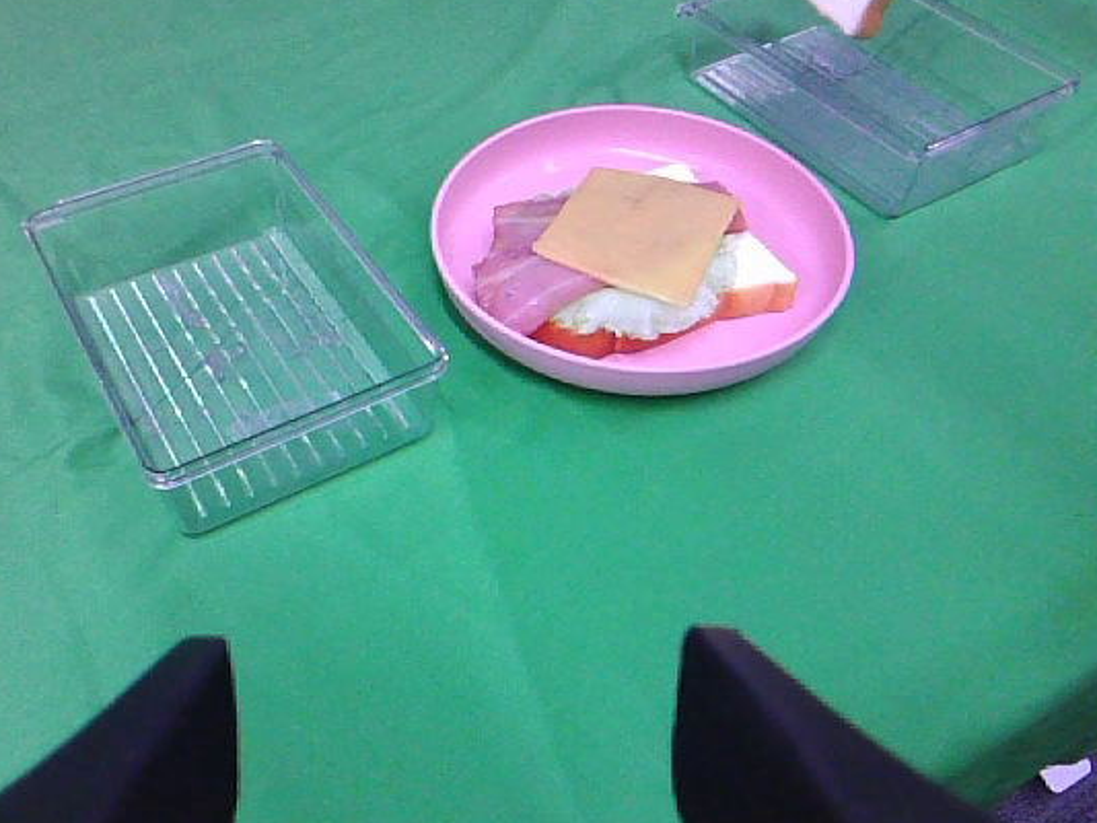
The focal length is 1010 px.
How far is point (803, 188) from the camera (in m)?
0.54
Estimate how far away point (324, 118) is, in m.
0.63
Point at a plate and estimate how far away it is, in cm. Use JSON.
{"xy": [544, 153], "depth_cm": 57.4}
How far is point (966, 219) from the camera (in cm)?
56.7
